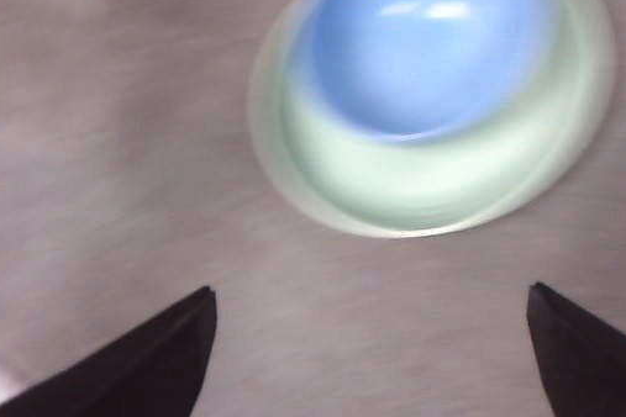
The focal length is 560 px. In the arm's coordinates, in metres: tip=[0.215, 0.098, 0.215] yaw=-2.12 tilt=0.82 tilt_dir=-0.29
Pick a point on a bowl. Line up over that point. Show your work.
Bowl: pixel (424, 28)
Where the gripper would land: (466, 368)
Offset right in the image ≈ -0.013 m
Offset up in the image ≈ 0.211 m
Image right, in the arm's axes = (cos(yaw), sin(yaw)) = (cos(-2.12), sin(-2.12)) = (-0.522, -0.853)
Image up, in the arm's axes = (-sin(yaw), cos(yaw)) = (0.853, -0.522)
Move = offset right × image right + offset up × image up = -0.013 × (-0.522, -0.853) + 0.211 × (0.853, -0.522) = (0.187, -0.099) m
Target = tip + move = (0.215, 0.098) + (0.187, -0.099) = (0.402, -0.001) m
Distance to move = √(0.187² + (-0.099)²) = 0.212 m
Lined up before the move (within 0.02 m)? 0.212 ≥ 0.02, so no
